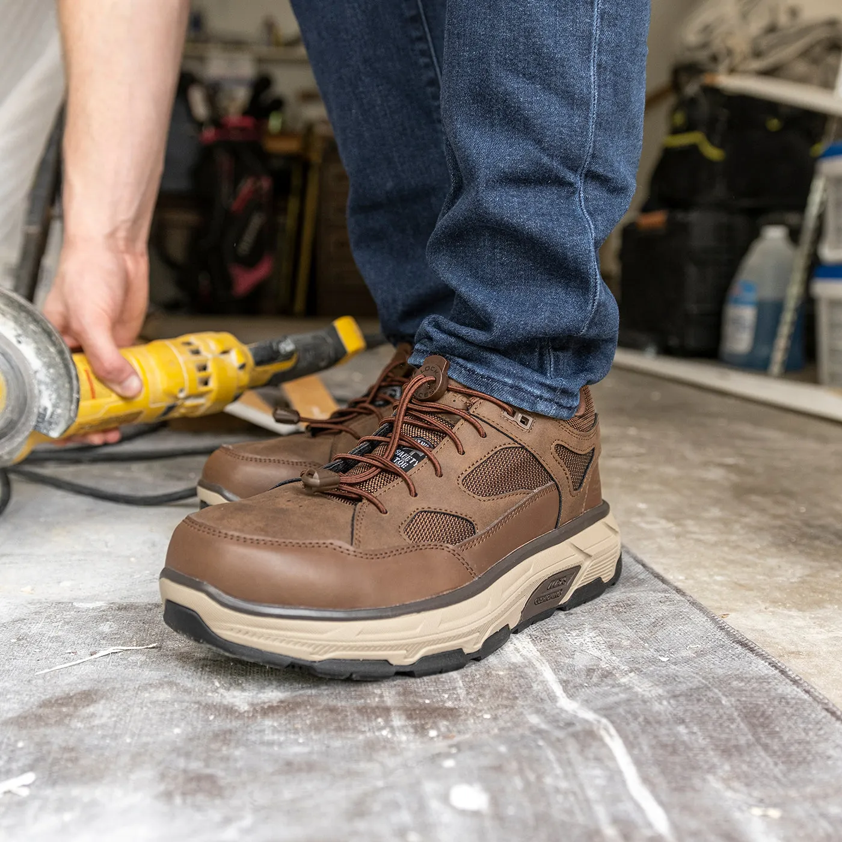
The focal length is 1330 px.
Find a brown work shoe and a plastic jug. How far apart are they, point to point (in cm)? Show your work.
Brown work shoe: pixel (403, 542), depth ≈ 84.8 cm
Plastic jug: pixel (761, 304), depth ≈ 234.3 cm
Gap in the image plane ≈ 67.2 cm
Depth gap = 234.3 - 84.8 = 149.5 cm
Straight-line distance = √(gap in the image plane² + depth gap²) = √(67.2² + 149.5²) = 163.9 cm
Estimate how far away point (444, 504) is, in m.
0.871
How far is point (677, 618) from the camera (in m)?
0.923
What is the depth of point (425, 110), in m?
1.107
